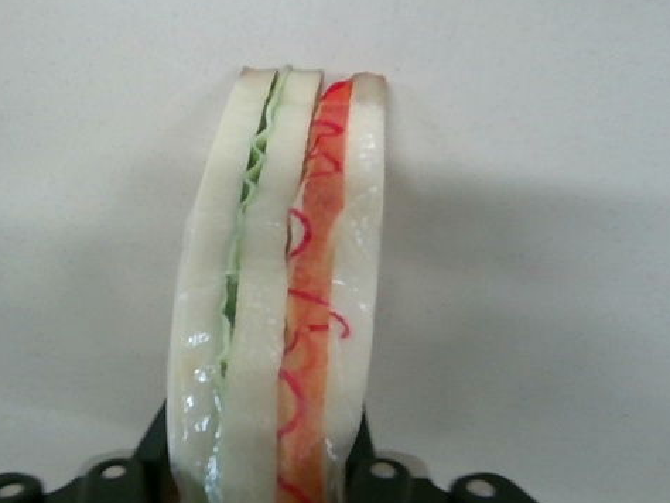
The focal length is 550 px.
Find the gripper-frame vertical offset from the pointing axis to the tray @ (x=51, y=50). Tell me briefly.
A correction of 113 mm up.
What lateral offset separates the tray @ (x=51, y=50) from the gripper's fingertips? Tell me briefly.
I'd say 73 mm to the left.
